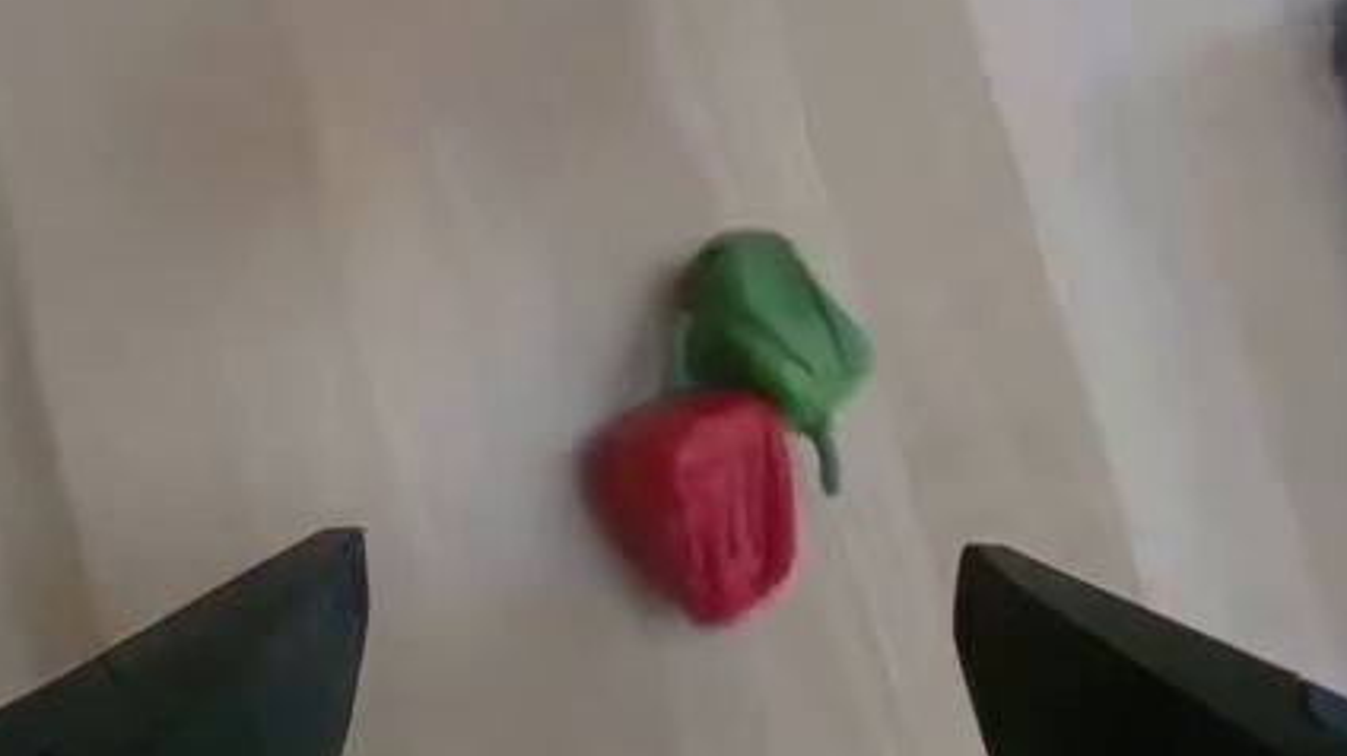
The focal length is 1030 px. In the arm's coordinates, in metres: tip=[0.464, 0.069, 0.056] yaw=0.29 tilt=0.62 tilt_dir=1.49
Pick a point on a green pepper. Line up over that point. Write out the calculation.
Green pepper: at (773, 344)
Going straight down, the gripper lands at: (552, 587)
Error right in the picture ≈ 0.030 m
Error up in the picture ≈ 0.036 m
Picture right, in the arm's axes = (cos(yaw), sin(yaw)) = (cos(0.29), sin(0.29)) = (0.958, 0.286)
Picture up, in the arm's axes = (-sin(yaw), cos(yaw)) = (-0.286, 0.958)
Move = error right · picture right + error up · picture up = 0.030 · (0.958, 0.286) + 0.036 · (-0.286, 0.958) = (0.018, 0.043) m
Goal = tip + move = (0.464, 0.069) + (0.018, 0.043) = (0.482, 0.112) m
Length of the move = √(0.018² + 0.043²) = 0.047 m
Lined up before the move (within 0.02 m)? 0.047 ≥ 0.02, so no
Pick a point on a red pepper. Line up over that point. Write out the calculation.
Red pepper: at (687, 462)
Going straight down, the gripper lands at: (552, 587)
Error right in the picture ≈ 0.014 m
Error up in the picture ≈ 0.017 m
Picture right, in the arm's axes = (cos(yaw), sin(yaw)) = (cos(0.29), sin(0.29)) = (0.958, 0.286)
Picture up, in the arm's axes = (-sin(yaw), cos(yaw)) = (-0.286, 0.958)
Move = error right · picture right + error up · picture up = 0.014 · (0.958, 0.286) + 0.017 · (-0.286, 0.958) = (0.009, 0.020) m
Goal = tip + move = (0.464, 0.069) + (0.009, 0.020) = (0.473, 0.089) m
Length of the move = √(0.009² + 0.020²) = 0.022 m
Lined up before the move (within 0.02 m)? 0.022 ≥ 0.02, so no
